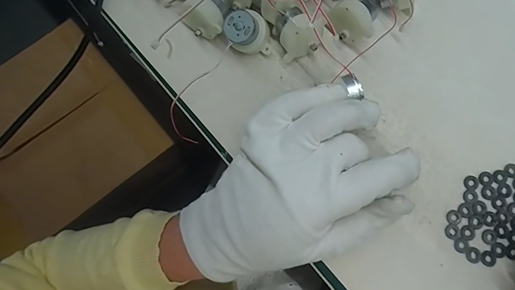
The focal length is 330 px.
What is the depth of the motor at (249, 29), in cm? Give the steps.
Endpoints: (223, 31), (270, 31)
Real size ≈ 3.6 cm
Size in pixels = 270 - 223 = 47 px
Depth = focal length × real size / size in pixels = 330 × 3.6 / 47 = 25.3 cm
